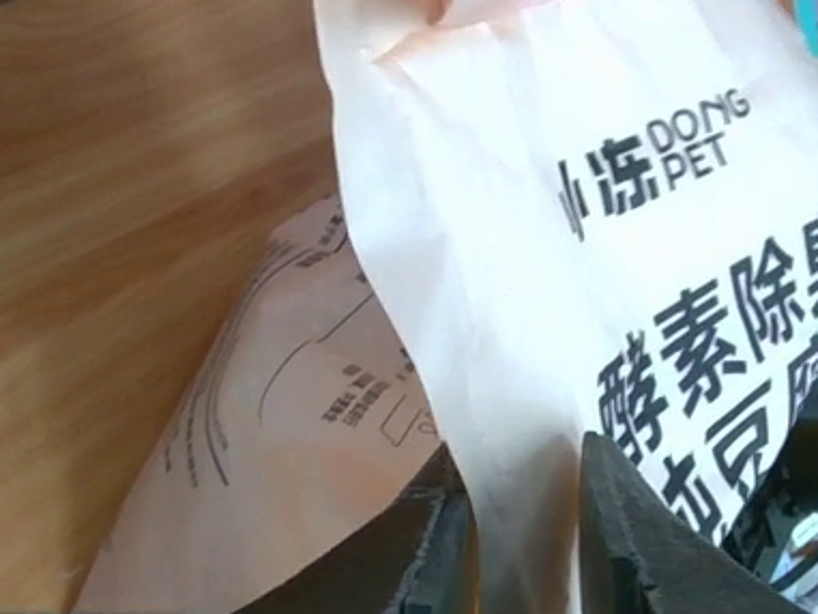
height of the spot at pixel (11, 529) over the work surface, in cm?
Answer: approx. 0.0 centimetres
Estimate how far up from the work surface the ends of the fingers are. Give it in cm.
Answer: approx. 16.1 centimetres
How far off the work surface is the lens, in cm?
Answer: approx. 25.2 centimetres
